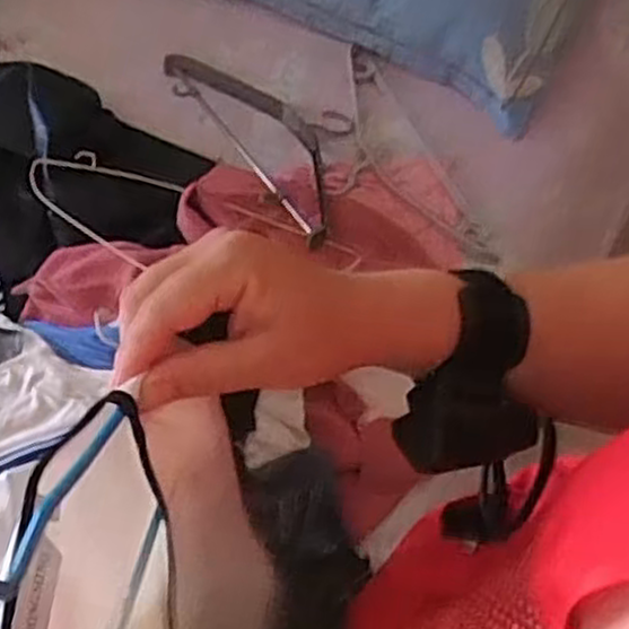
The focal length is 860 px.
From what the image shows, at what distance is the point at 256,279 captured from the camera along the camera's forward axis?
1.202 feet

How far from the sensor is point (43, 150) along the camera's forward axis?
3.636 ft

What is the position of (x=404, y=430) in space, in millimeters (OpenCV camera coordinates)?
(41, 56, 414)

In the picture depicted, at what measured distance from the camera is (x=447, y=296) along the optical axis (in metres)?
0.411

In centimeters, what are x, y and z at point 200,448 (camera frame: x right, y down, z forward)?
(-5.6, 6.5, 41.0)

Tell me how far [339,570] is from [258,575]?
0.327 m

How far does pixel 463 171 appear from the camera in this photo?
1290 millimetres

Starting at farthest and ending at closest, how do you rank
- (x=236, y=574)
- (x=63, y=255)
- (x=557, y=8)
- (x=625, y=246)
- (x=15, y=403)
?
(x=625, y=246) > (x=557, y=8) > (x=63, y=255) > (x=15, y=403) > (x=236, y=574)

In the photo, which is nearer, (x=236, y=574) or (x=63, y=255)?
(x=236, y=574)

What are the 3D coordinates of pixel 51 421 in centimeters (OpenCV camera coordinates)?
(-27.4, 11.2, 86.5)

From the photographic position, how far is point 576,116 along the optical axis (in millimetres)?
1291

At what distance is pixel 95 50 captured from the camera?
1345 mm

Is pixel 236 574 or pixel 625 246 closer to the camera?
pixel 236 574

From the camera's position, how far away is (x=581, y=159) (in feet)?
4.341

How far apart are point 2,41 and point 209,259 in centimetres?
112.9

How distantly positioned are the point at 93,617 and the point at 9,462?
17.68 inches

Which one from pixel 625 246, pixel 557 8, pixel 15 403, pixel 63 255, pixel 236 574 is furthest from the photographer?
pixel 625 246

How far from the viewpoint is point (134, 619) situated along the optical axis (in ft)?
1.304

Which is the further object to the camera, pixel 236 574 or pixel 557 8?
pixel 557 8

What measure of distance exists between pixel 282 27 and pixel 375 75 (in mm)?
166

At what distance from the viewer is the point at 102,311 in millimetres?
945

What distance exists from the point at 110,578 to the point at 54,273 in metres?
0.662

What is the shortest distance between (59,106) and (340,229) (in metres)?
0.431
